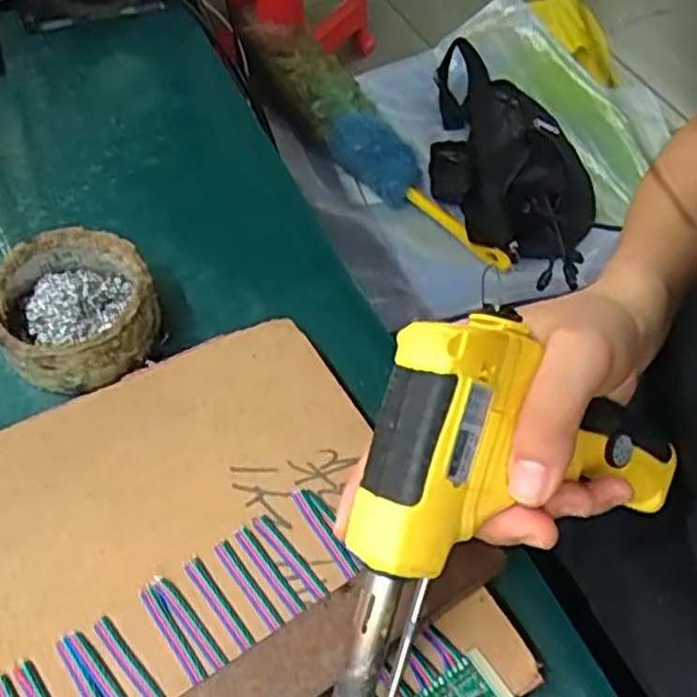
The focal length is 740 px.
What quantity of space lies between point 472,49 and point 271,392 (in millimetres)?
919

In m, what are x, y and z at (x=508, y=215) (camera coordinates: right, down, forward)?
(0.189, -0.158, 0.872)

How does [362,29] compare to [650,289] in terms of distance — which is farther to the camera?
[362,29]

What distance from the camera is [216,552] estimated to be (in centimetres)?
31.5

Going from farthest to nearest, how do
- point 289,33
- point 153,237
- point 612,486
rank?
1. point 289,33
2. point 153,237
3. point 612,486

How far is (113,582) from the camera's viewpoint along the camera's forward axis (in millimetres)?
310

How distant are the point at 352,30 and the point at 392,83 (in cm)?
84.0

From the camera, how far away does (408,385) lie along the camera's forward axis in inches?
9.35

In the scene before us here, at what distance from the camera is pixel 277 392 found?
364 mm

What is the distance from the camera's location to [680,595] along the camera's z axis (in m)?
0.342

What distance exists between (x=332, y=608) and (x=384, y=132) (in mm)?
825

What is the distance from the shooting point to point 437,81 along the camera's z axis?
109.5cm

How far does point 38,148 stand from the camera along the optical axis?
514mm

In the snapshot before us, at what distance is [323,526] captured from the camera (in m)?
0.308

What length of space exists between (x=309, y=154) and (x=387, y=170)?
0.374ft

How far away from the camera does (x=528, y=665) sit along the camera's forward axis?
0.951 ft

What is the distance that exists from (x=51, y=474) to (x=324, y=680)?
0.526 ft

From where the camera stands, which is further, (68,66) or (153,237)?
(68,66)

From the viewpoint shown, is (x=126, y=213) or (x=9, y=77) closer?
(x=126, y=213)

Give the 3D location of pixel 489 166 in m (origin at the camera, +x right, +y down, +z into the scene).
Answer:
(0.181, -0.234, 0.947)

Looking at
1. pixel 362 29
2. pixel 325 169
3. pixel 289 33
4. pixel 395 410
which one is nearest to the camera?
pixel 395 410

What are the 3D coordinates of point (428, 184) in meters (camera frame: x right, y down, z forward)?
(0.107, -0.220, 0.985)

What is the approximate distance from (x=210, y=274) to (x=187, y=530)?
0.165m
